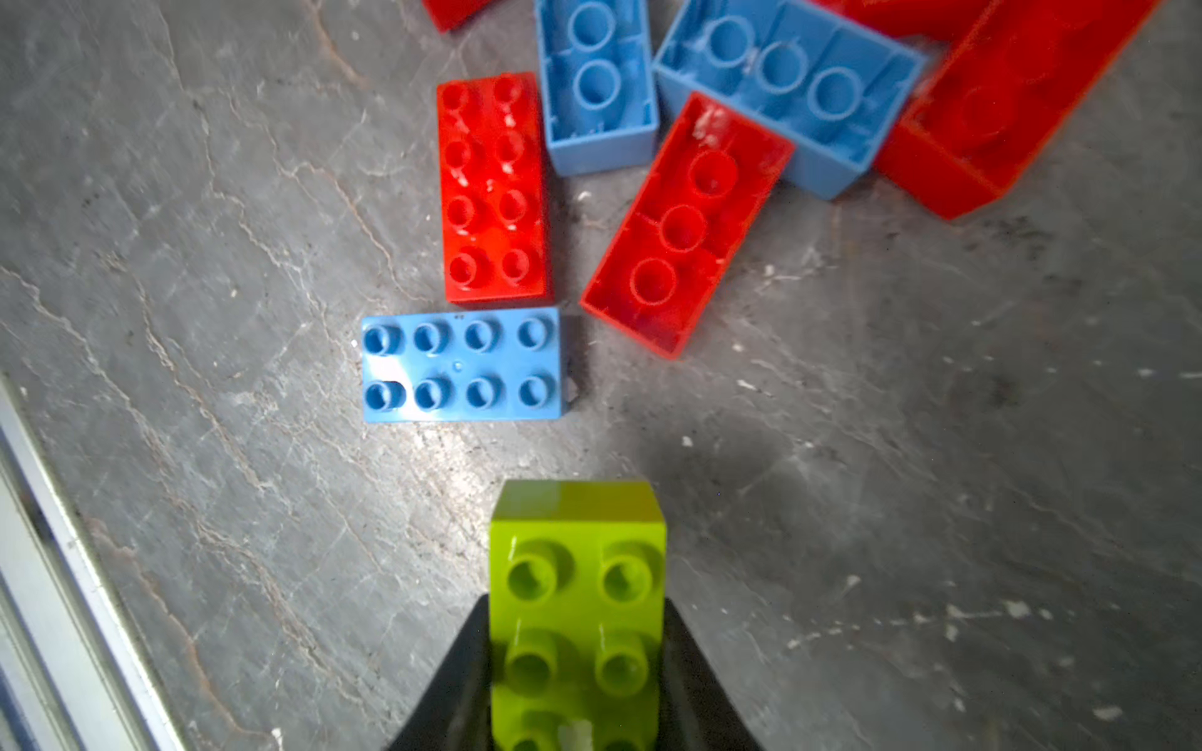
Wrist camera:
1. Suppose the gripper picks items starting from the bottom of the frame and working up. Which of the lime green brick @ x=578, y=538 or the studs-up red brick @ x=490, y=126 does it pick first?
the lime green brick
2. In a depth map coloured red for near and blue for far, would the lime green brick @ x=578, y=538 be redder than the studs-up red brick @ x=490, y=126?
yes
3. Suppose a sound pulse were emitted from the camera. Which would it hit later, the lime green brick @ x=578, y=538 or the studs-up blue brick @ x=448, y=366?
the studs-up blue brick
